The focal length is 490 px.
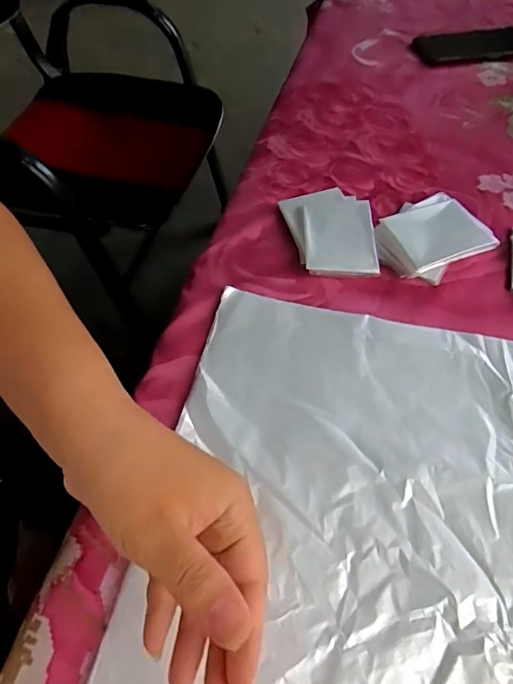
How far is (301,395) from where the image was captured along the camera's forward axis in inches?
14.31

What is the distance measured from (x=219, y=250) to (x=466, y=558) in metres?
0.305

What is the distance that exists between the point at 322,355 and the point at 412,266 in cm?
11.5

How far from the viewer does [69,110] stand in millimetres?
882

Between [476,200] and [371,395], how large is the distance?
9.96 inches

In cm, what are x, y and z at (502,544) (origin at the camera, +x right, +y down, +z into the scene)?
(14.5, 11.7, 30.4)

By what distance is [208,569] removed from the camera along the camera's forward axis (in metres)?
0.186

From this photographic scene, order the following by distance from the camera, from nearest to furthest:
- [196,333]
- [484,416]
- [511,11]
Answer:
[484,416] → [196,333] → [511,11]

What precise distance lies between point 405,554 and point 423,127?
0.457 metres

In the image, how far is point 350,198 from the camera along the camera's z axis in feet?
1.542

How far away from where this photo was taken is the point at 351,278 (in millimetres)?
421

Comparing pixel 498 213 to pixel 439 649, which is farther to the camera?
pixel 498 213

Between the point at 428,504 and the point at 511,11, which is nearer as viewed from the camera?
the point at 428,504

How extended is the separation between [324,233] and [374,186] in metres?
0.102

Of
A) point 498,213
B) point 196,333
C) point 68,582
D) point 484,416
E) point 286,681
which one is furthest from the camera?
point 498,213

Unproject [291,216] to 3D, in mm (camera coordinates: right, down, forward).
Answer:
(34, -121, 456)

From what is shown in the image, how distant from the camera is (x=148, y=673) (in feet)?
0.906

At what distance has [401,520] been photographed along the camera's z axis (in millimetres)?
314

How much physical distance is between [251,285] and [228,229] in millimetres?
81

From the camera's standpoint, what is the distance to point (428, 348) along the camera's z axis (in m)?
0.379

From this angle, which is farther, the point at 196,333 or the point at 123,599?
the point at 196,333

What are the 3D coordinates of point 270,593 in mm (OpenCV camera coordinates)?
(8, 140, 292)

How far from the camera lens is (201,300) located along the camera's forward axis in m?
0.414
